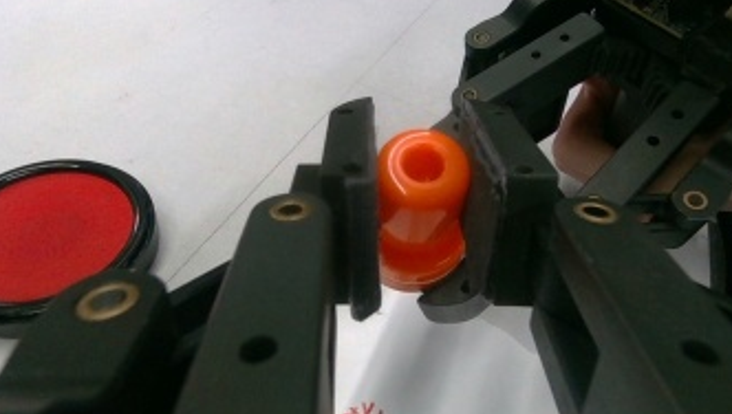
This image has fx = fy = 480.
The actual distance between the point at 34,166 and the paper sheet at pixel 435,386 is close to 7 inches.
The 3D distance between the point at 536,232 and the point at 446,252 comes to 1 inch.
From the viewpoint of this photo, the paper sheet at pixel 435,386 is 7 inches away.
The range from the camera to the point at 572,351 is 3 inches.
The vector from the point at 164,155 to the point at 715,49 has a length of 8 inches.
